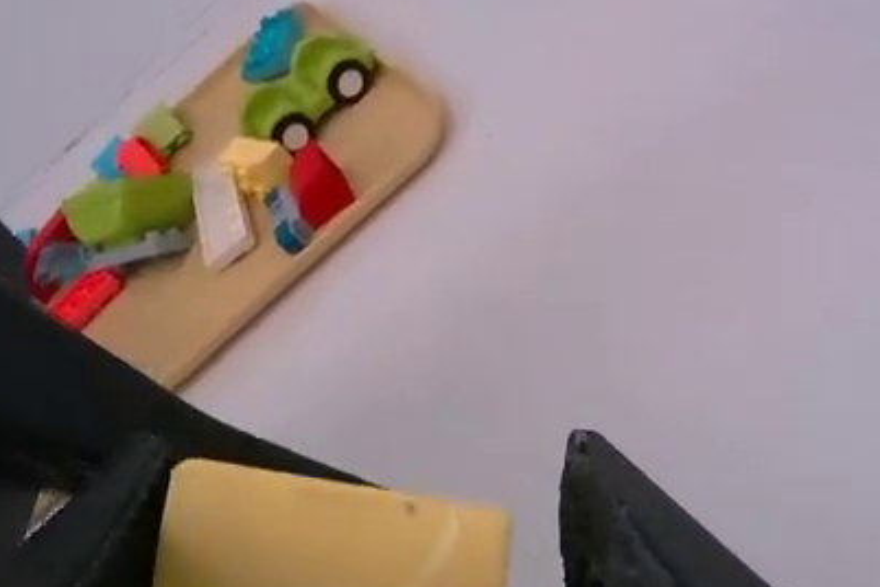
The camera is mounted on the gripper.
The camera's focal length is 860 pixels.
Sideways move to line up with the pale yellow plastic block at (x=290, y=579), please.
7 millimetres left
